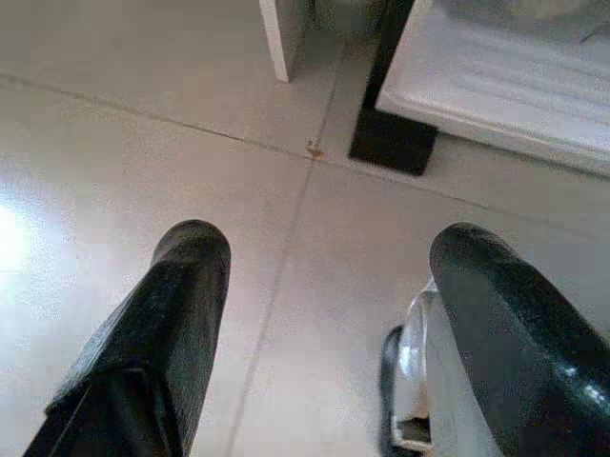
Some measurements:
Prompt: depth from camera for point (339, 261)
Measure in centimetres. Roughly is fine.
Response: The camera is 54 cm from point (339, 261).

Prompt: Quick one: depth of point (533, 368)? Measure in centimetres. Roughly is fine.
Response: Estimated at 6 cm.

Prompt: Point (69, 269) vs point (554, 51), which is nearer the lens?
Response: The closer one is point (554, 51).

